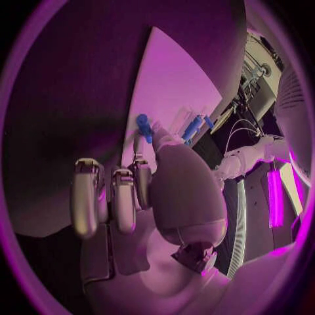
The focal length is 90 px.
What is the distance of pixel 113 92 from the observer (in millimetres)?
68

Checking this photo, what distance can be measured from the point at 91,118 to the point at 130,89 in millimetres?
45

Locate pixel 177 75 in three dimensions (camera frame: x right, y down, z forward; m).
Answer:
(0.028, -0.083, 0.091)

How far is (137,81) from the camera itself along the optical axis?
7.2 cm

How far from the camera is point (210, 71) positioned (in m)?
0.116

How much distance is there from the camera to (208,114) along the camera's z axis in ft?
0.977

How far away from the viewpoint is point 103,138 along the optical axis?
9.8 cm

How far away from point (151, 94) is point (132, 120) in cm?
3.5

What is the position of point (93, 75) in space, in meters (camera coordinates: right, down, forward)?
(-0.047, -0.050, 0.046)

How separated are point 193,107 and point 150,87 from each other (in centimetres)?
13.6

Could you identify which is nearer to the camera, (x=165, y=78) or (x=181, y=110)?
(x=165, y=78)

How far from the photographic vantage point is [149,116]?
0.119 metres

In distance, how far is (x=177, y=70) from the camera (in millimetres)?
86

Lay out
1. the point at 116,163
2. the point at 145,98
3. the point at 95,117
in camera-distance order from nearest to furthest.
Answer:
the point at 95,117, the point at 145,98, the point at 116,163

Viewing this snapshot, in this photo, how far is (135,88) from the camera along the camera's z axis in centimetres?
7.7

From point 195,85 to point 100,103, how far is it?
14.5 centimetres

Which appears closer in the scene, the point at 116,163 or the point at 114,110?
the point at 114,110
